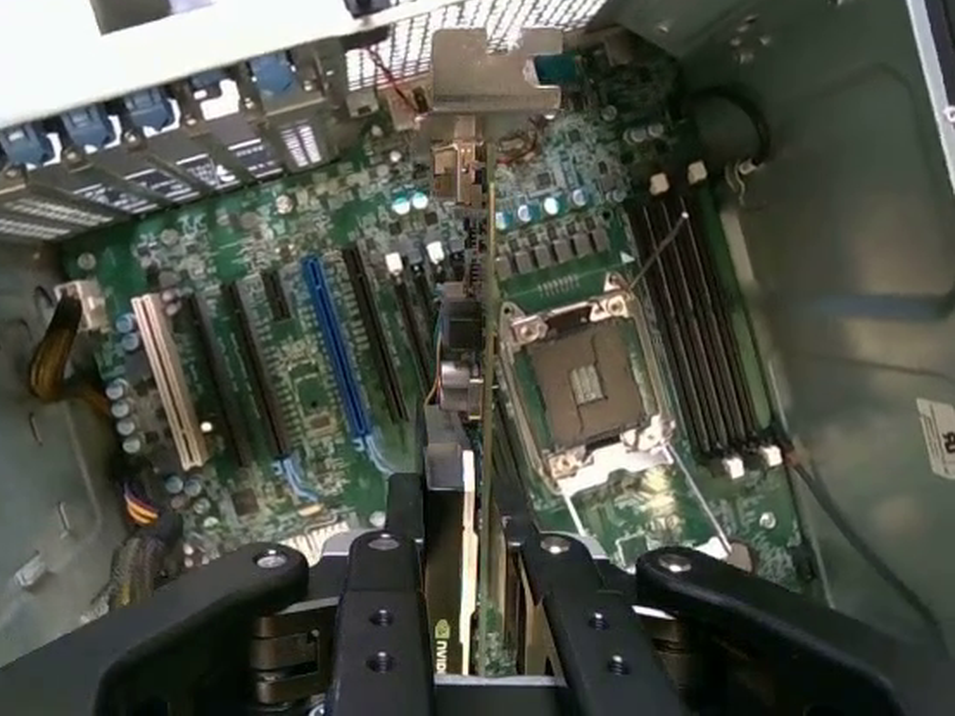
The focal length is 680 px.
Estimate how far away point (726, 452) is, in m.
0.339
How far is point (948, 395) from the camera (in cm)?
23.5
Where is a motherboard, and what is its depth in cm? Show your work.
Location: (282, 335)
Edges: (120, 439), (739, 302)
Apparent span = sqrt((739 - 120)^2 + (439 - 302)^2) = 634 px
Actual span: about 32.1 cm
Depth = focal length * actual span / apparent span = 680 * 32.1 / 634 = 34.4 cm
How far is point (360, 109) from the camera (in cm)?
31.2
